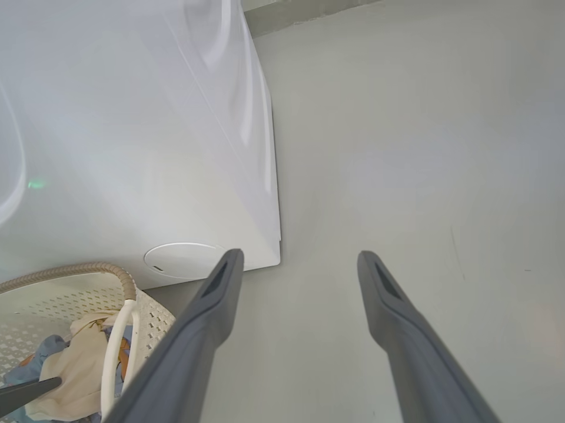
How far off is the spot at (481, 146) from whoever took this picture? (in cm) 42.7
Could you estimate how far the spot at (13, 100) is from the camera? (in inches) 6.7
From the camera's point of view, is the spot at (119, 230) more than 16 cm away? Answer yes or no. yes
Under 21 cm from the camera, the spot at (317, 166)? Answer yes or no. no
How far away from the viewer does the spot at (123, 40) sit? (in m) 0.149
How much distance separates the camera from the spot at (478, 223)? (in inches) 14.3
